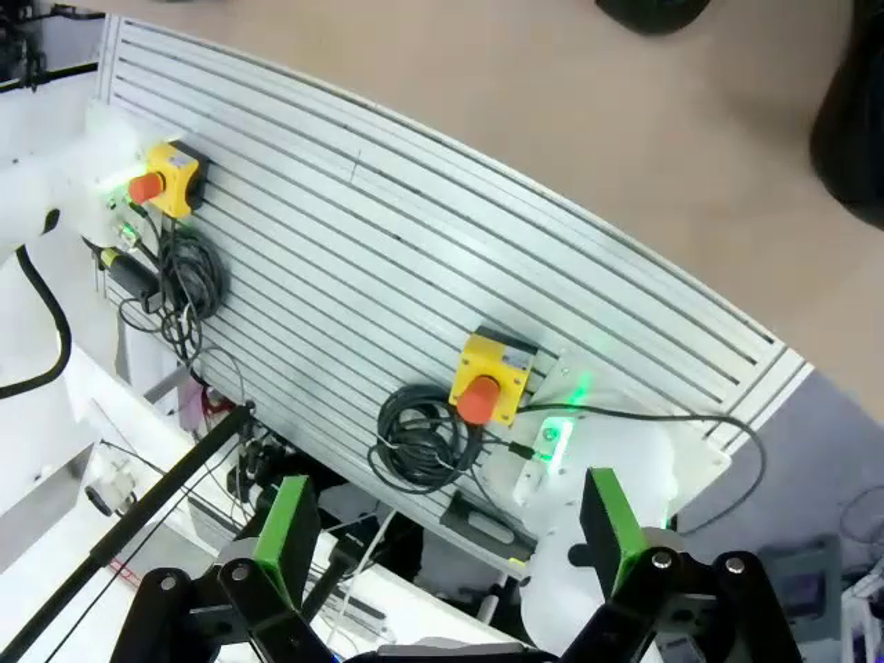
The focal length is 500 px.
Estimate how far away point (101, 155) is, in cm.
61.4
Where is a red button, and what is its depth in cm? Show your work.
Pixel: (477, 401)
Opposite edges: (469, 421), (487, 376)
Apparent span = √((487 − 469)² + (421 − 376)²) = 48 px
Physical span ≈ 4.9 cm
Distance from the camera = focal length × physical span ÷ apparent span = 500 × 4.9 ÷ 48 = 51.0 cm
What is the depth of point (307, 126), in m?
0.494
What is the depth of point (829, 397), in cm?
117.7
